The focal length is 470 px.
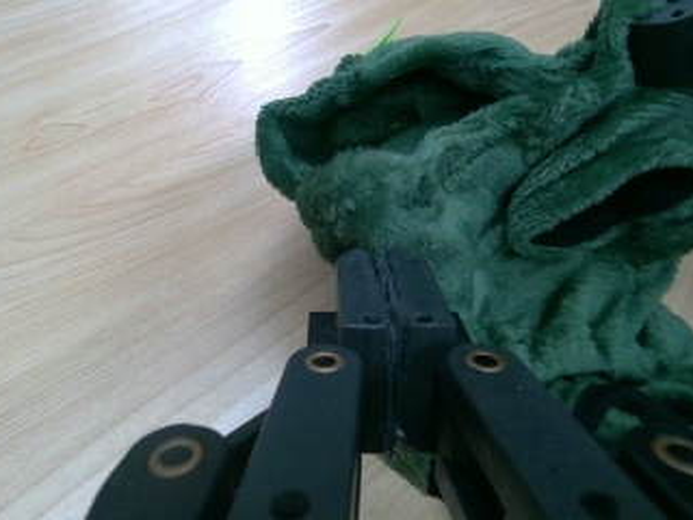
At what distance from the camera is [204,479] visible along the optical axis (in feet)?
0.175

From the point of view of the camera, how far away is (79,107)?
9.98 inches

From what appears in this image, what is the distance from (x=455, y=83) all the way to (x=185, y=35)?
21.4 cm

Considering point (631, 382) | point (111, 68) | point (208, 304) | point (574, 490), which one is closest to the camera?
point (574, 490)

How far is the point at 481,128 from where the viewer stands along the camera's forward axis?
13.8cm

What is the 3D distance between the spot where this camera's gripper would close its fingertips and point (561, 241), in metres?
0.076

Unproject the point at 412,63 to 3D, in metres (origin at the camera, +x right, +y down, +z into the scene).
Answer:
(0.019, -0.056, 0.135)

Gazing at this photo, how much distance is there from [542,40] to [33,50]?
33.3 centimetres

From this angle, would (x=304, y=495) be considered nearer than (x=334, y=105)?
Yes

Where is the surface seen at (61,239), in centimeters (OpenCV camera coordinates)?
(-13.2, -0.9, 21.1)

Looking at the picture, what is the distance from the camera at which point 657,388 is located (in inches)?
6.84

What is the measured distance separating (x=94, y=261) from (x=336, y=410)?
0.611 ft

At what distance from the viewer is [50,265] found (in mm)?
204

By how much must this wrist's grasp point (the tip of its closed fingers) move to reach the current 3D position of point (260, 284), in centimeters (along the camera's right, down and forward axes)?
(-4.4, 0.4, 9.8)

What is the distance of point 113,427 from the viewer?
0.570ft

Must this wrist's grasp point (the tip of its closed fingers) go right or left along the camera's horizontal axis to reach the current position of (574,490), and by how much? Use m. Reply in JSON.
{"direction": "right", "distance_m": 0.018}

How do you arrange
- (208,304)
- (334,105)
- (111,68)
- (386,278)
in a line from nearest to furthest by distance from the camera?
1. (386,278)
2. (334,105)
3. (208,304)
4. (111,68)

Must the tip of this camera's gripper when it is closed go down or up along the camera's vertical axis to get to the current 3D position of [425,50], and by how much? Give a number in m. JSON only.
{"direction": "up", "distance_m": 0.068}

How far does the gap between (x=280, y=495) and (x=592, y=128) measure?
5.76 inches

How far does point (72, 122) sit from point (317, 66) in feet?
0.477

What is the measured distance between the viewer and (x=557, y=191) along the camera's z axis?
14.9 cm

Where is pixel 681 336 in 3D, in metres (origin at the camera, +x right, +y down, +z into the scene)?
(0.135, 0.031, 0.193)

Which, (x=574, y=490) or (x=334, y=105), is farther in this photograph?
(x=334, y=105)

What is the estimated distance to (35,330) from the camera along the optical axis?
189mm

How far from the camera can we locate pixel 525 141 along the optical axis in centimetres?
14.7

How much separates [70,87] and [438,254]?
0.251m
